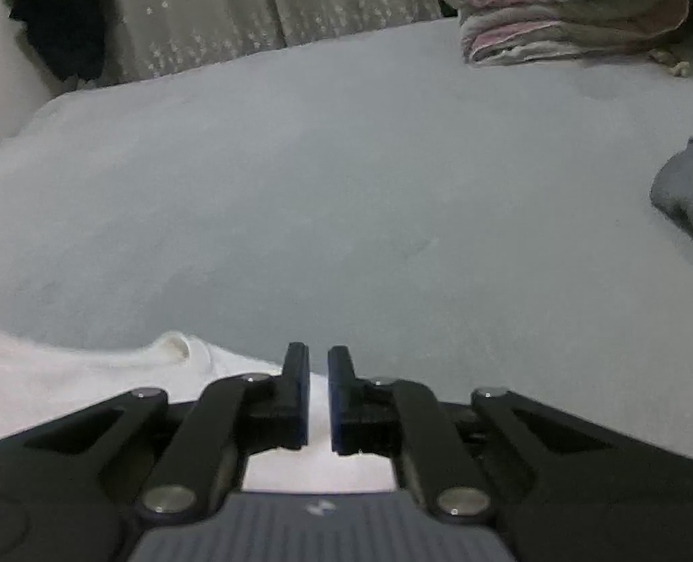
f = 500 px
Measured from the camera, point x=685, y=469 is 6 cm away.
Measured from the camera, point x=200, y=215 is 52 cm away.
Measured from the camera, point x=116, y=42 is 225 cm away.
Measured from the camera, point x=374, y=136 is 61 cm away.
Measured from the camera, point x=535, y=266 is 34 cm away.
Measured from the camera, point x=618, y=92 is 58 cm away.
